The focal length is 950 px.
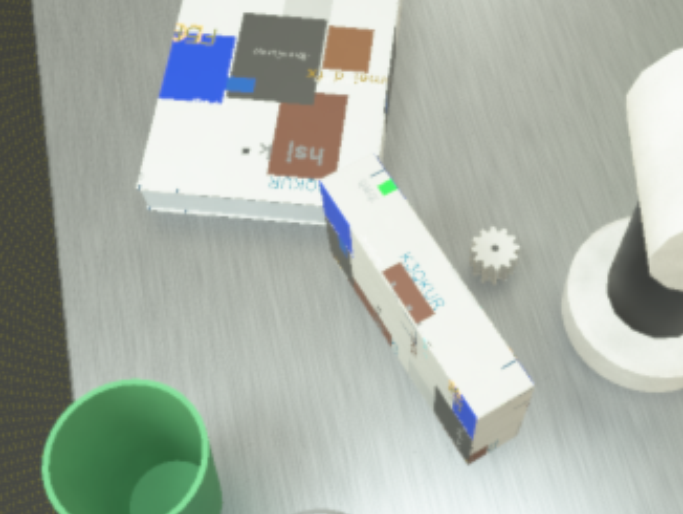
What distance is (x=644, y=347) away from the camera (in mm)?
560

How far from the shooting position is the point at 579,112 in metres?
0.69

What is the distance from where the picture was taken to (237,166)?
2.128 feet

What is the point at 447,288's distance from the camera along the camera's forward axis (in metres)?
0.52

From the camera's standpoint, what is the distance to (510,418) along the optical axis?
0.53m

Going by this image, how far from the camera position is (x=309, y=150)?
2.138ft

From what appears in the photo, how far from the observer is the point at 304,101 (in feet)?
2.20

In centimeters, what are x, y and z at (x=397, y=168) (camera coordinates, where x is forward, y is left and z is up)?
(67.2, -4.0, 6.2)

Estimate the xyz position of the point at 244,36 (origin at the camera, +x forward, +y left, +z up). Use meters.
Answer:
(0.699, 0.067, 0.155)

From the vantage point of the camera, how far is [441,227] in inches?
25.51

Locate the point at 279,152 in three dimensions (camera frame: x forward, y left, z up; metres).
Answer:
(0.652, 0.040, 0.070)

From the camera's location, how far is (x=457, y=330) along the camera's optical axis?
51.2 cm
